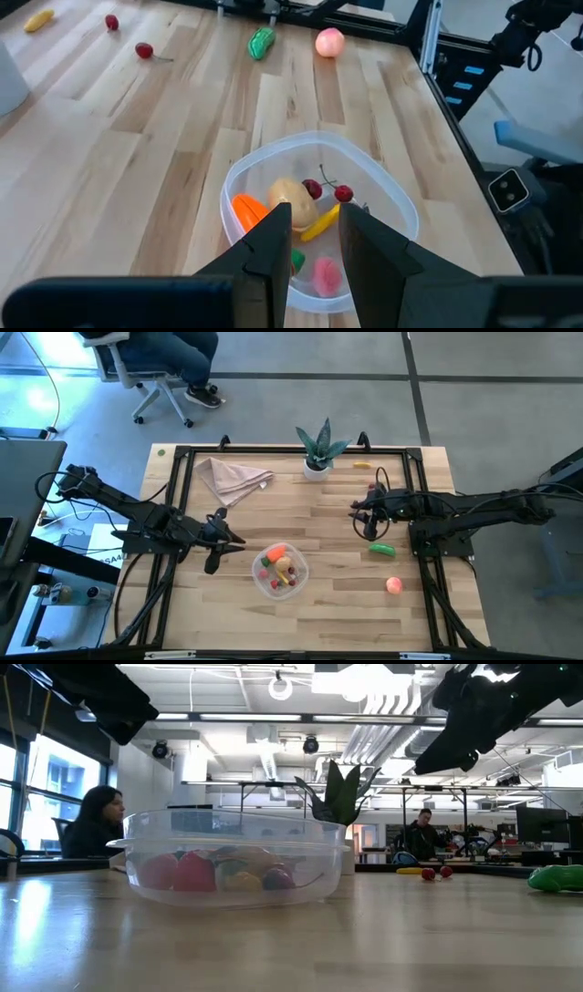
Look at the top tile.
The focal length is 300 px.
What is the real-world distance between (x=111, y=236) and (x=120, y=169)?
0.082 m

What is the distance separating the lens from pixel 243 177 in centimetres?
34.2

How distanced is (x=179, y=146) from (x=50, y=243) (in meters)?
0.156

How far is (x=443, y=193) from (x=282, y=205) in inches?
13.78

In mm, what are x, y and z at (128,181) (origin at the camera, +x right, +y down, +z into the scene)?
(-176, 15, 312)

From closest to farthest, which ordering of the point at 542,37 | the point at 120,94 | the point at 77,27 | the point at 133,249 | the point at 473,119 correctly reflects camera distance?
the point at 133,249 → the point at 120,94 → the point at 77,27 → the point at 542,37 → the point at 473,119

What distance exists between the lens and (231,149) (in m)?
0.369

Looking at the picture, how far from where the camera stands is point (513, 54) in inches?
28.83

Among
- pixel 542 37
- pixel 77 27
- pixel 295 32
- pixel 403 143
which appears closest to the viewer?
pixel 403 143

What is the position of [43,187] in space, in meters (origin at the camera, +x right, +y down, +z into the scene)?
(-0.248, 0.020, 0.289)

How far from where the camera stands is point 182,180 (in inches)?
12.82

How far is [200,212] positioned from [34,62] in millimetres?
344

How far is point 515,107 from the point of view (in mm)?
2514

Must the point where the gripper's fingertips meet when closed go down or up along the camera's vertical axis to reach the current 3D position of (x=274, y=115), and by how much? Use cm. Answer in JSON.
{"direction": "up", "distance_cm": 9.3}

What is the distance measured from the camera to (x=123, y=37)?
0.489 metres

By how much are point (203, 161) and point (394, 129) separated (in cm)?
29.2

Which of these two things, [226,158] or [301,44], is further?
[301,44]

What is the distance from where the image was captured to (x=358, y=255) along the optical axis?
0.084m

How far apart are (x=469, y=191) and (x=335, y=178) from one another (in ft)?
0.636

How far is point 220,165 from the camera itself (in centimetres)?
34.9

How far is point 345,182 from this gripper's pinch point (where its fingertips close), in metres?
0.264

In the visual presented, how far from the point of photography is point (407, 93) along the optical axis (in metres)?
0.546

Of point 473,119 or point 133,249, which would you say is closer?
point 133,249

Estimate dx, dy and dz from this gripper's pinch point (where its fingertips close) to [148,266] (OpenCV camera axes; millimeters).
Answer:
(-140, 69, 151)

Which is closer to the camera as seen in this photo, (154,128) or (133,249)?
(133,249)

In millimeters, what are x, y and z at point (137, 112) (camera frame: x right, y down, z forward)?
(-202, -71, 380)

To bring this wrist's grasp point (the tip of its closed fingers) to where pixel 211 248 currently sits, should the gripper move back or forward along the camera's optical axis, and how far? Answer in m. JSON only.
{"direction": "forward", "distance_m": 0.173}
